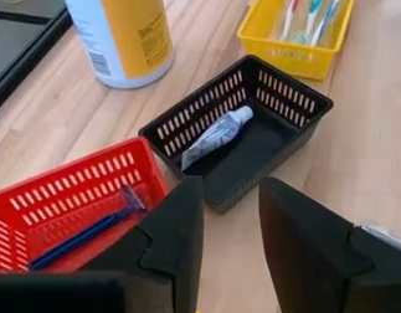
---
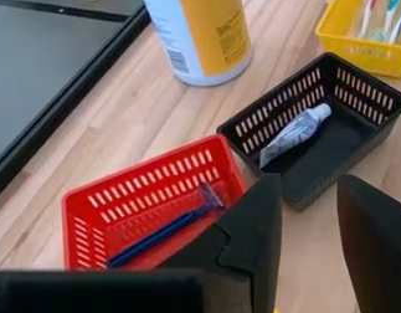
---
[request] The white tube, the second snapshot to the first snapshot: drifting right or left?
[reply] Left
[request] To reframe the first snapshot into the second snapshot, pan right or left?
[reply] Left
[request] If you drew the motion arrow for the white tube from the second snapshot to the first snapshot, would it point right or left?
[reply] Left
